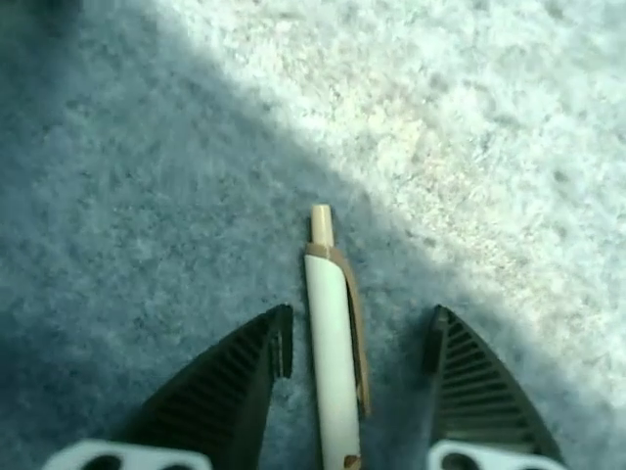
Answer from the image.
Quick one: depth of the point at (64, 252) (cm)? 12.6
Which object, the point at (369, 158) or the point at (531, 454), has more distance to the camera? point at (369, 158)
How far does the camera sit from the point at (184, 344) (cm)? 12.5
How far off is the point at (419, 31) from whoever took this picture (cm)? 13.0
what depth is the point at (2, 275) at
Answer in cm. 12.5
